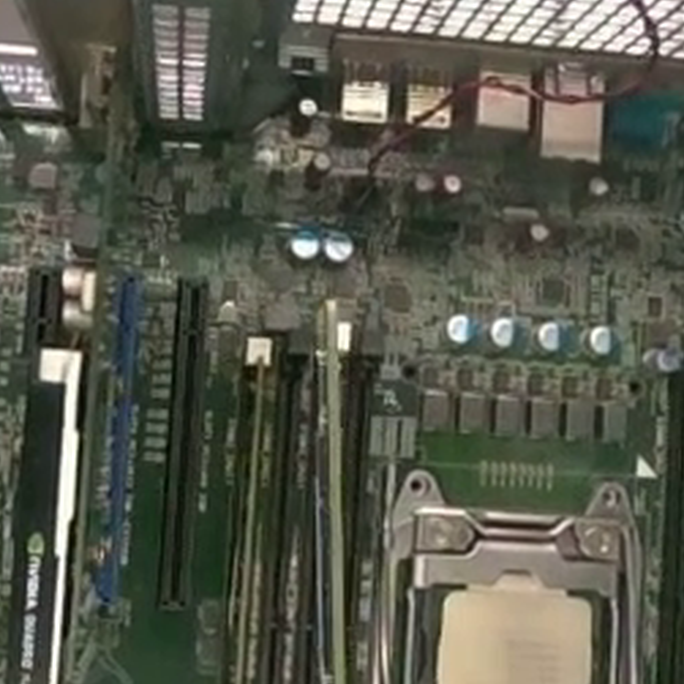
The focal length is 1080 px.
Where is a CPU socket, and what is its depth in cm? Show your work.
Pixel: (508, 619)
Endpoints: (391, 658), (639, 658)
Span in pixels = 639 − 391 = 248 px
Physical span ≈ 7.1 cm
Depth = focal length × physical span / span in pixels = 1080 × 7.1 / 248 = 30.9 cm
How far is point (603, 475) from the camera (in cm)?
31.0
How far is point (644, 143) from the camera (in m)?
0.315
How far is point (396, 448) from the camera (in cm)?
30.6
